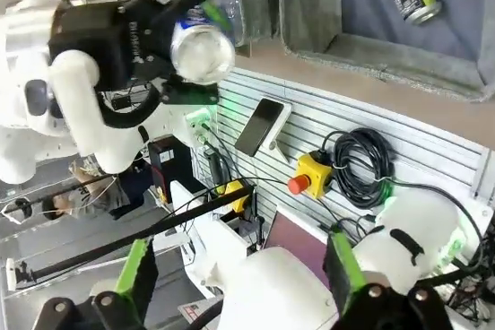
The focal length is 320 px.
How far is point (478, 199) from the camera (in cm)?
42.6
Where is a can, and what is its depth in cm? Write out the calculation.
Position in the image: (202, 50)
Edge pixels: (175, 25), (224, 78)
Span in the image = √((224 − 175)² + (78 − 25)²) = 72 px
Real span ≈ 6.0 cm
Distance from the camera = focal length × real span ÷ span in the image = 320 × 6.0 ÷ 72 = 26.7 cm
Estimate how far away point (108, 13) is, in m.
0.237
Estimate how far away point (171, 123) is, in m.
1.023
